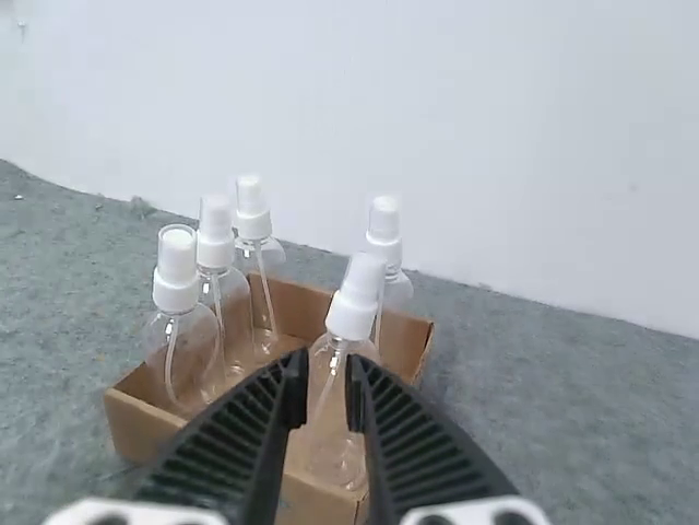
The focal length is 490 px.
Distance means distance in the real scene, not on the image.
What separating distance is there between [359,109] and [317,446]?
0.958ft

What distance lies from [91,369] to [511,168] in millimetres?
373

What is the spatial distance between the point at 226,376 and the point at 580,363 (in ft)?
0.918

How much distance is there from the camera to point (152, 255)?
49.6 centimetres

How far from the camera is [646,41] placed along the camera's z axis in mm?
361

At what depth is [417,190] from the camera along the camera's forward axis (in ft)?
1.536

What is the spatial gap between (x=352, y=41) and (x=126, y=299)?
0.299 meters

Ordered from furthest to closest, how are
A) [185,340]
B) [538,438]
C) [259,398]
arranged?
[538,438] > [185,340] > [259,398]

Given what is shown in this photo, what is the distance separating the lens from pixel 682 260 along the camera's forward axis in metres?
0.421

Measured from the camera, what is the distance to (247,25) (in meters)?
0.448

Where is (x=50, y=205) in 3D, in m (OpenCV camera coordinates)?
(-0.358, -0.067, 0.571)

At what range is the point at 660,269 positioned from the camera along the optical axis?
1.413 feet

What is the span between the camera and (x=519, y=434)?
34.0cm

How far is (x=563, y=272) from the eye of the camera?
0.459m

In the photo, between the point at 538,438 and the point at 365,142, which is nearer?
the point at 538,438

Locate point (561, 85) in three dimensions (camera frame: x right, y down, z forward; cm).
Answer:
(16.0, -14.0, 39.1)

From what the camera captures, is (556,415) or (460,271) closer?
(556,415)

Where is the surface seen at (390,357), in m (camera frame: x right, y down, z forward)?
(0.024, 0.073, 0.384)

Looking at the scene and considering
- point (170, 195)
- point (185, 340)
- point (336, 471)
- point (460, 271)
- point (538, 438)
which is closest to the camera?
point (185, 340)

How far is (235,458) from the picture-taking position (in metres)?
0.089

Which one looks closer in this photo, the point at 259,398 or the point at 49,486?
the point at 259,398

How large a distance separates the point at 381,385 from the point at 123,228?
0.507 meters

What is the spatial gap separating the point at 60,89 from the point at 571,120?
53.1 centimetres
